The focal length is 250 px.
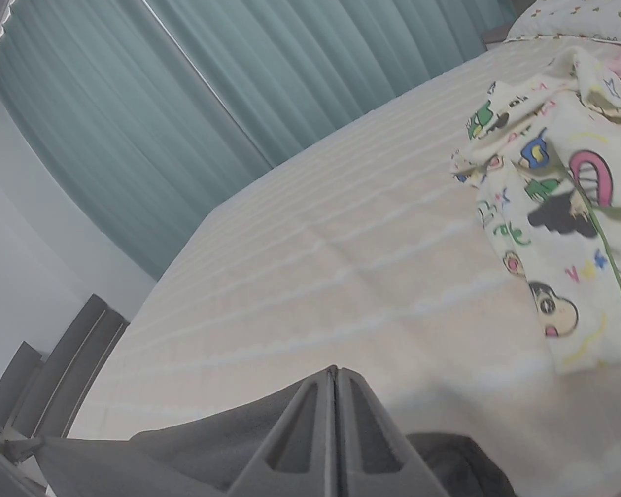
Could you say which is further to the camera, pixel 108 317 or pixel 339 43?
pixel 108 317

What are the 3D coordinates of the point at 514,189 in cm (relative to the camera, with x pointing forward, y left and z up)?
(16.6, -16.4, 4.8)

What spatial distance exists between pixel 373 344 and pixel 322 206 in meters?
0.31

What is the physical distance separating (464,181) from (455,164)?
24mm

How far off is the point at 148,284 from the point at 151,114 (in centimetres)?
146.7

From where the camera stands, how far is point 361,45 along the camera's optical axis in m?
1.01

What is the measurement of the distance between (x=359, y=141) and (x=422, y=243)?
19.64 inches

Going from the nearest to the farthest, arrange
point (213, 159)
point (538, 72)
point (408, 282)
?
point (408, 282), point (538, 72), point (213, 159)

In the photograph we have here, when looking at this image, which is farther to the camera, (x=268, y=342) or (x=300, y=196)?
(x=300, y=196)

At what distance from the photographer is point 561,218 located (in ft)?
0.39

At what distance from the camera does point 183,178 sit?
5.135ft

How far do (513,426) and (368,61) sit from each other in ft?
4.62

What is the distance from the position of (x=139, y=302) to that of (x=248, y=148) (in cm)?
166.4

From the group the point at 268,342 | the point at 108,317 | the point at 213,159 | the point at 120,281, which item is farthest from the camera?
the point at 120,281

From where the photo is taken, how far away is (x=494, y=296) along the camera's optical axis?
167 mm

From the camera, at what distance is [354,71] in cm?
109.8

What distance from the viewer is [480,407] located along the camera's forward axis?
12.2 cm

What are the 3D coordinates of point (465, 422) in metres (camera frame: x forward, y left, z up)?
(0.121, -0.093, -0.108)

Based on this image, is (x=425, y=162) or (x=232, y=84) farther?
(x=232, y=84)

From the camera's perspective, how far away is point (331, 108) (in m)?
1.22

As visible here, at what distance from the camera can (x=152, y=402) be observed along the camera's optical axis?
1.102ft

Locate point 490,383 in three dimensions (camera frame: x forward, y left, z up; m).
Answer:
(0.128, -0.113, -0.087)

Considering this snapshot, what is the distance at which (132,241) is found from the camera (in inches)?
75.34
